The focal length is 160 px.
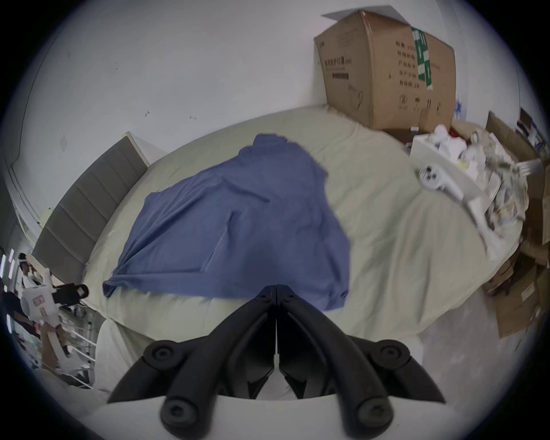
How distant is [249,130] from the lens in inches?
29.28

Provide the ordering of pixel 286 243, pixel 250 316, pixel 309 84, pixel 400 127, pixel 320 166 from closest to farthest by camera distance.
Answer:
pixel 250 316, pixel 286 243, pixel 320 166, pixel 400 127, pixel 309 84

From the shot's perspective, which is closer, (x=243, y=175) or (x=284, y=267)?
(x=284, y=267)

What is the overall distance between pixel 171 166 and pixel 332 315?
964 mm

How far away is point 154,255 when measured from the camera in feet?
1.067

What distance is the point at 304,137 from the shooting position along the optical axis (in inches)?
20.79

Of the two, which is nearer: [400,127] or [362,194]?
[362,194]

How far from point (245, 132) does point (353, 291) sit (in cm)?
81.5

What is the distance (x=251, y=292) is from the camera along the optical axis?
224mm

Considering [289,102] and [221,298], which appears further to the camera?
[289,102]

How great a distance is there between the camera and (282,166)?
0.416 m

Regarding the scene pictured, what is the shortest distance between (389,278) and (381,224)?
3.91 inches

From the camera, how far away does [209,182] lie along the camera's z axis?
0.452 meters

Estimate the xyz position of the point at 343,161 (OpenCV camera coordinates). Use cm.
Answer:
(17.9, -15.4, 38.1)

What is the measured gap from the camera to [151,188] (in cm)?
63.9

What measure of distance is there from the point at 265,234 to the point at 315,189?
14.5cm

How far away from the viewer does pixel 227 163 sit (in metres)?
0.511

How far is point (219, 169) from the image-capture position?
1.589 feet

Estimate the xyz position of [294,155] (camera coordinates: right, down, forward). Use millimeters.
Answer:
(57, -185, 441)

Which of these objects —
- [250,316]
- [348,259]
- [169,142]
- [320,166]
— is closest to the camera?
[250,316]

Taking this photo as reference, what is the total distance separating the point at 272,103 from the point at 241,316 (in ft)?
3.811

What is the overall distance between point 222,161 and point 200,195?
198 millimetres

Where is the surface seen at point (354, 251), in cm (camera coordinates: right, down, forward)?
(12.2, 4.7, 22.7)
